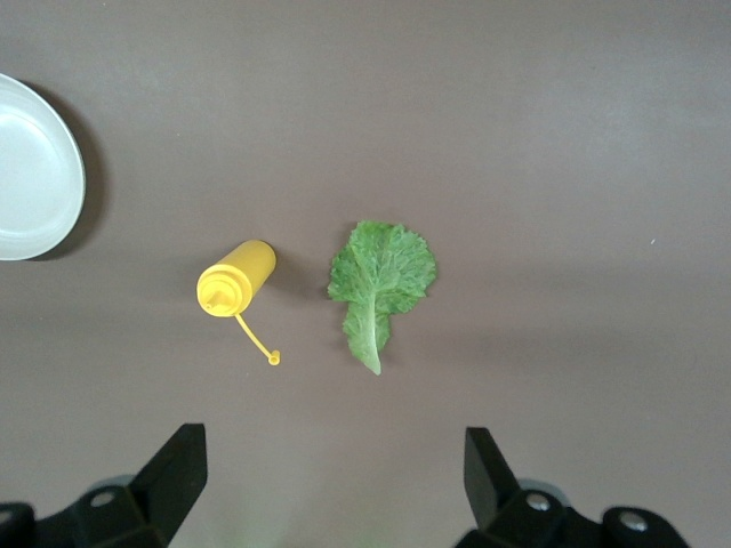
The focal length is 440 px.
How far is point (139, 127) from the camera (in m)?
0.478
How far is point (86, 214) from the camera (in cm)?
50.2
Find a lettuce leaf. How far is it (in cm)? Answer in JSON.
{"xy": [379, 280], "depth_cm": 50.1}
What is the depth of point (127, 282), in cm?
52.3
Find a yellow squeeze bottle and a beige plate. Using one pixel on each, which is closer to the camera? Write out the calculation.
Yellow squeeze bottle: at (234, 277), depth ≈ 37.6 cm
Beige plate: at (29, 171), depth ≈ 48.4 cm
Depths: 37.6 < 48.4
Closer: yellow squeeze bottle
